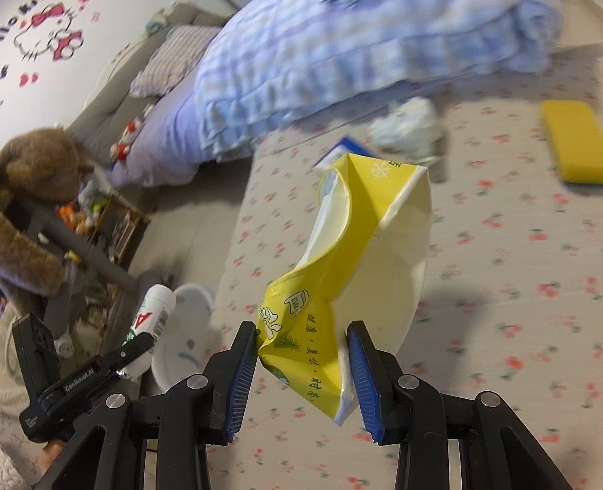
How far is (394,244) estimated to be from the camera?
0.11 meters

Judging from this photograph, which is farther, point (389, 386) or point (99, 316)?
point (99, 316)

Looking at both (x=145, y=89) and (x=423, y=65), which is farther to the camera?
(x=145, y=89)

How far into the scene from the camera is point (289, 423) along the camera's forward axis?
236 mm

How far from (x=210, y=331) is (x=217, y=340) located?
0.83 inches

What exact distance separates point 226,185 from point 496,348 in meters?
1.16

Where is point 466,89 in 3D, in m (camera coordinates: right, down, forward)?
(0.201, -0.205, 0.261)

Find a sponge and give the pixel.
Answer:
(573, 143)

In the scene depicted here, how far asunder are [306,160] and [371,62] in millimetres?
162

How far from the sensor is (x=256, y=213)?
0.39 metres

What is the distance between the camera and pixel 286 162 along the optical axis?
40.2 centimetres

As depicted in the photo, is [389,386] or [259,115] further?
[259,115]

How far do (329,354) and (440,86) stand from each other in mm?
355

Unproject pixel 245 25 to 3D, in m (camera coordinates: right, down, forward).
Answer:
(-0.104, -0.409, 0.371)

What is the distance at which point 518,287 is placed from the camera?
17.1 cm

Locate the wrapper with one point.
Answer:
(361, 241)

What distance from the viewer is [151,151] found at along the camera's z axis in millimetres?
969

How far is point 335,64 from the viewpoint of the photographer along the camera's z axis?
289mm

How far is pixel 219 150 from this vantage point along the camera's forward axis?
0.54 m
